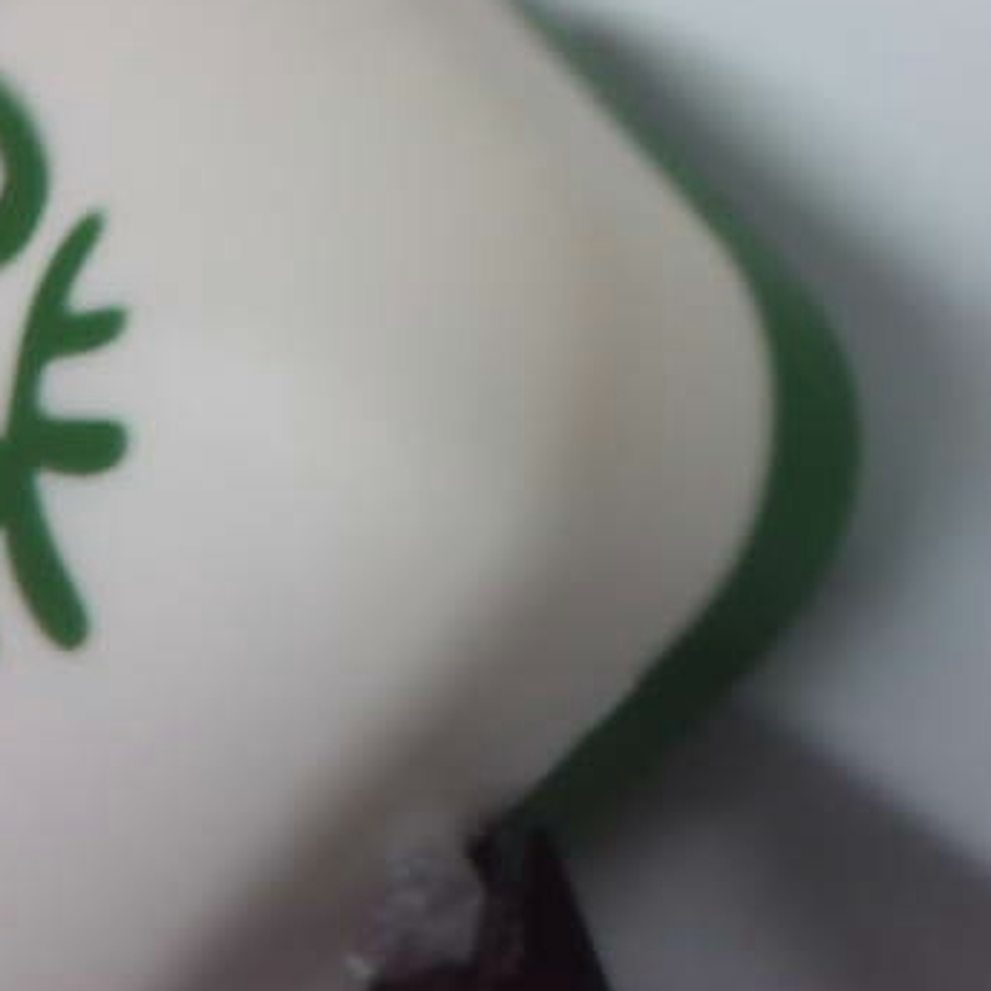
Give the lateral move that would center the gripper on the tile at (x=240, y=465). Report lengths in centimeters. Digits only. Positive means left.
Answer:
1.8
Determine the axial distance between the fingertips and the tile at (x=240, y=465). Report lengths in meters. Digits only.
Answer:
0.009
